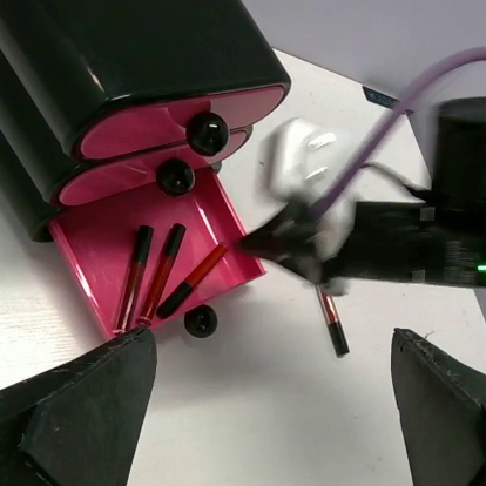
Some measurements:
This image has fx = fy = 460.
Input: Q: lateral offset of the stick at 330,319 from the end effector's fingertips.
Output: Right by 2.1 in.
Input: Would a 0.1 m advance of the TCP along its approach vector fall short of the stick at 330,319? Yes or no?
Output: Yes.
